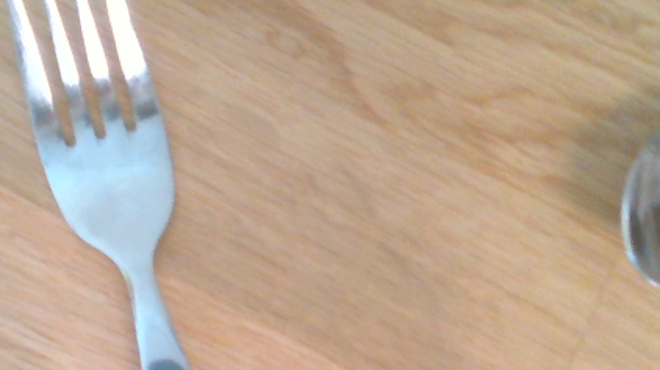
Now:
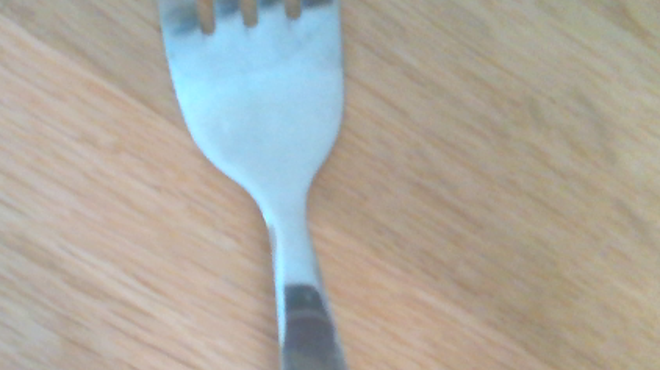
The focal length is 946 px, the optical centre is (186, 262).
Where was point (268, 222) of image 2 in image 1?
[126, 278]
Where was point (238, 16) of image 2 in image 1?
[91, 131]
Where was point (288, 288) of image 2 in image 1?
[144, 325]
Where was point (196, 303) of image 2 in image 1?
[80, 345]
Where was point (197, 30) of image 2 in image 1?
[63, 144]
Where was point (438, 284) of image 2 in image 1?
[260, 315]
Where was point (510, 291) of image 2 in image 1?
[313, 315]
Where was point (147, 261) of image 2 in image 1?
[40, 317]
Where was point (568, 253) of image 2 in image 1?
[352, 284]
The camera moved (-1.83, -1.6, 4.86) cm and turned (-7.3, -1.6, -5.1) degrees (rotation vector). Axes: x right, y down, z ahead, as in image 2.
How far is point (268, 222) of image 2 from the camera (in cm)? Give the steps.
In image 1: (126, 278)
Lens distortion: small
Without the rotation = (126, 278) rotated by (7.3, 1.6, 5.1) degrees = (156, 153)
Parallax in x = 156 - 268 = -112 px
Pixels from centre = 156 - 186 = -30 px
Depth = (focal length · move right - pixels from centre · move ahead) / parallax = (946 · (-1.83) - (-30) · 4.86) / (-112) = (-1731.18 - (-145.8)) / (-112) = -1585.38 / (-112) = 14.2 cm
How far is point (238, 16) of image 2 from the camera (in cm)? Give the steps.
In image 1: (91, 131)
Lens distortion: small
Without the rotation = (91, 131) rotated by (7.3, 1.6, 5.1) degrees = (133, -1)
Parallax in x = 133 - 238 = -105 px
Pixels from centre = 133 - 186 = -53 px
Depth = (focal length · move right - pixels from centre · move ahead) / parallax = (946 · (-1.83) - (-53) · 4.86) / (-105) = (-1731.18 - (-257.58)) / (-105) = -1473.6 / (-105) = 14.0 cm
